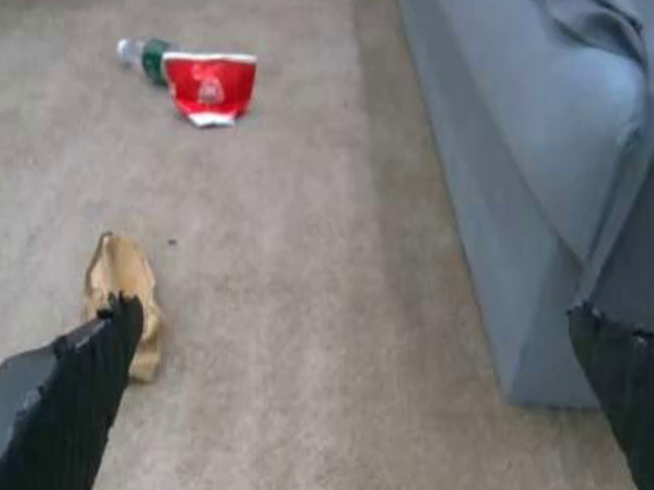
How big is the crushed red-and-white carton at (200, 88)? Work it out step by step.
True size ≈ 15.0 cm
Endpoints: (170, 87), (252, 92)
Size in the image = sqrt((252 - 170)^2 + (92 - 87)^2) = 82 px
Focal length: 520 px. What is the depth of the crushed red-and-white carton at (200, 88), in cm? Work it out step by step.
Depth = focal length * true size / size in the image = 520 * 15.0 / 82 = 95.1 cm
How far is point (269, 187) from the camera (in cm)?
85.1
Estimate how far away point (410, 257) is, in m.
0.761
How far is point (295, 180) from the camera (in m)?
0.869
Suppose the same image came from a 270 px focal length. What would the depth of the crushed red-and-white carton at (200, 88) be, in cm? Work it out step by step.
Depth = focal length * true size / size in the image = 270 * 15.0 / 82 = 49.4 cm
